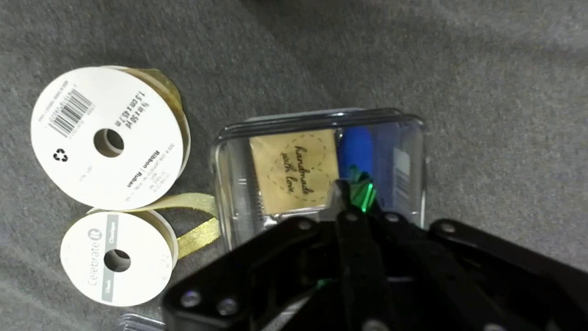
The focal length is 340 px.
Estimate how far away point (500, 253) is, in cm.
10.6
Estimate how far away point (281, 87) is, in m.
0.24
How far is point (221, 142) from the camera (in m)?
0.18
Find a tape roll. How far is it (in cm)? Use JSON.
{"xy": [103, 100], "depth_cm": 21.6}
